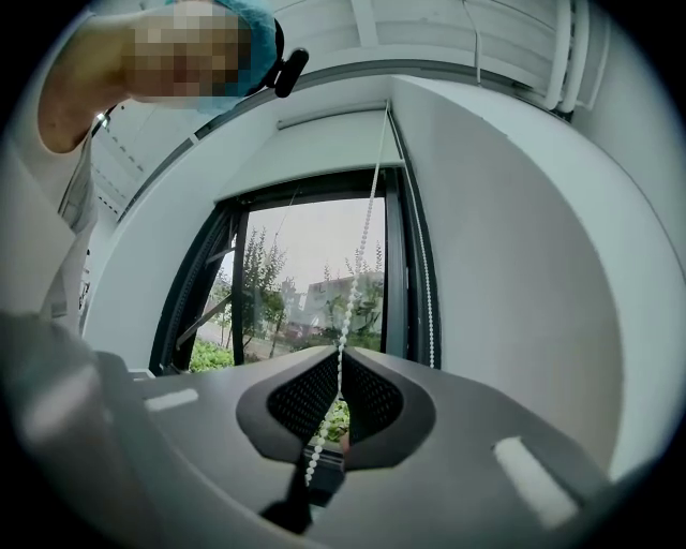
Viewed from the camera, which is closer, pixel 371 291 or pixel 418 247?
pixel 418 247

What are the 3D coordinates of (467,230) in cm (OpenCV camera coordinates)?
(14.2, -4.7, 15.6)

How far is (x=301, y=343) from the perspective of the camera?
22.34 inches

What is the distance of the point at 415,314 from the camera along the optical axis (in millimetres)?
279

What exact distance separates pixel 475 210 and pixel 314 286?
516mm

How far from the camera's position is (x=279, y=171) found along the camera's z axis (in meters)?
0.494

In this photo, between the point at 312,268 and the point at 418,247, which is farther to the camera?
the point at 312,268

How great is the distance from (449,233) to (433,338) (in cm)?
16.0

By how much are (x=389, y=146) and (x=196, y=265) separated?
0.793 m

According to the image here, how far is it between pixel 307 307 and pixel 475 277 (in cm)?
52.6

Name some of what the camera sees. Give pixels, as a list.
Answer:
- pale bar (332,119)

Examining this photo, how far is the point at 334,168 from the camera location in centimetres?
43.5

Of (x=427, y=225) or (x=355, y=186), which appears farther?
(x=355, y=186)

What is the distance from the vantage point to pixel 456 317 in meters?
0.182

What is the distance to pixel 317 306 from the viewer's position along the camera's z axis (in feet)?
1.862

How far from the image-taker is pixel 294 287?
59.1 cm

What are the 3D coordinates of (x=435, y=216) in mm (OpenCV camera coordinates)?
(167, -100, 263)

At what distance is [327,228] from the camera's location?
22.95 inches
